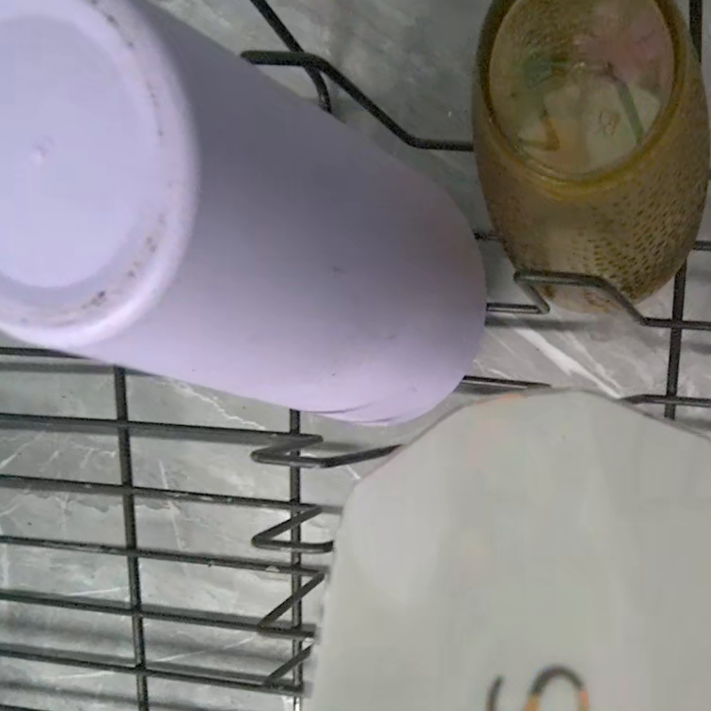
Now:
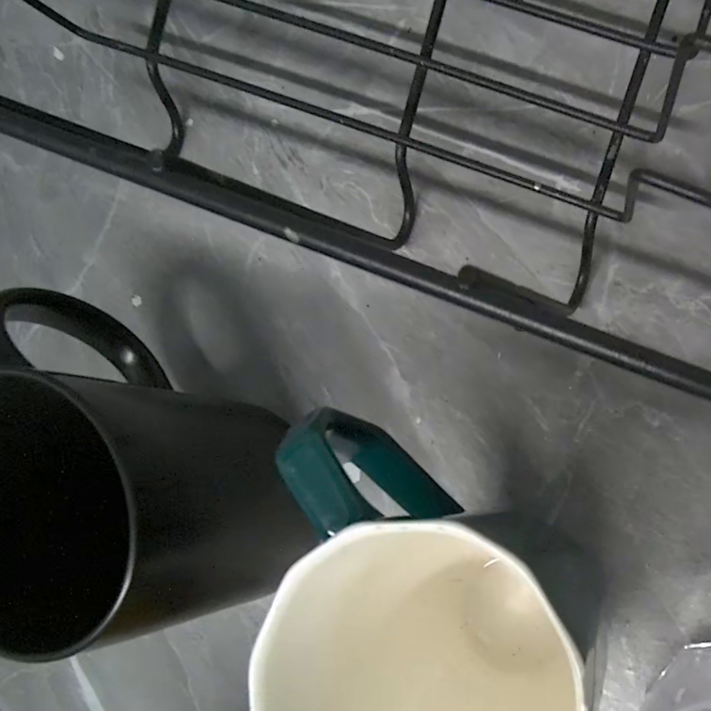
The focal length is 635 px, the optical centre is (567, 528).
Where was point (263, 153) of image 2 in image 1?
out of view
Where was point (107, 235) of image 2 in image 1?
out of view
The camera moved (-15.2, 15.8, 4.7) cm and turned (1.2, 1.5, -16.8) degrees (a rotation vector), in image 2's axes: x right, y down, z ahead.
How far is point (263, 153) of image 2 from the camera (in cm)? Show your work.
Match in image 1: out of view, so can't triangulate
Depth: about 25.9 cm
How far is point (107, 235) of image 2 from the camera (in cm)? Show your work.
Match in image 1: out of view, so can't triangulate
Depth: about 27.5 cm
